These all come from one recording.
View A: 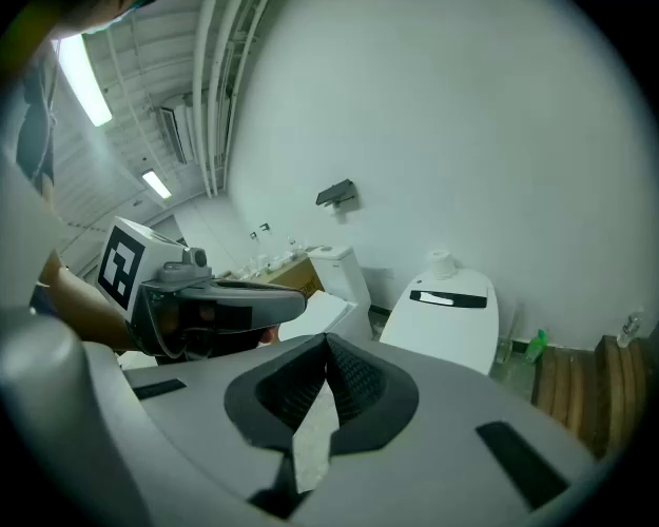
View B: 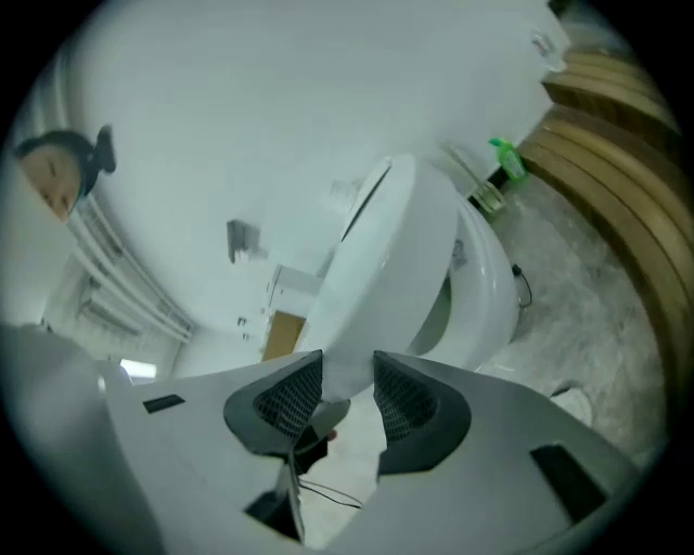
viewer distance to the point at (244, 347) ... 3238 millimeters.
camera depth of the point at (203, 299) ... 1694 millimeters.
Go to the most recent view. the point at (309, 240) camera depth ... 866 millimeters.
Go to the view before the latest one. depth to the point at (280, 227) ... 1912 millimeters.
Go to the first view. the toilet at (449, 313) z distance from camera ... 475 millimeters.
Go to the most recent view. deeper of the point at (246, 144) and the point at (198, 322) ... The point at (198, 322).
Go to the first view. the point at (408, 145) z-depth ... 528 millimeters.
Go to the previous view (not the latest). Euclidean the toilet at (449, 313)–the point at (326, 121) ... 1101 millimeters.
